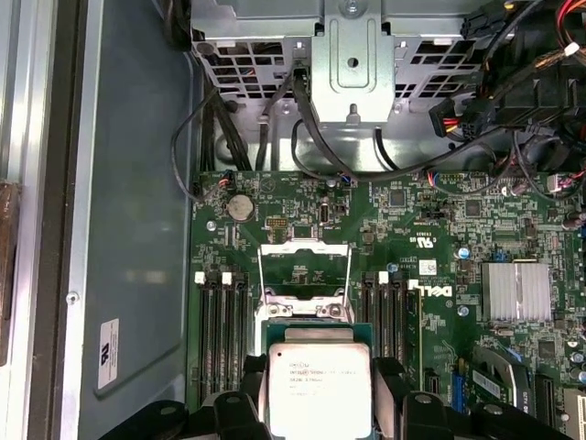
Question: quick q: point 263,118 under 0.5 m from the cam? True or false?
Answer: true

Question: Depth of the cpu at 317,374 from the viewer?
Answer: Its depth is about 15 cm.

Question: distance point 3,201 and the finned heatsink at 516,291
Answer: 42 cm

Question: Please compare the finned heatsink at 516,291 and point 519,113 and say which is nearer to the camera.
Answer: Looks like point 519,113.

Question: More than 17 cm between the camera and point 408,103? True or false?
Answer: true

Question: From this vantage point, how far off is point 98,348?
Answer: Roughly 16 cm from the viewpoint.

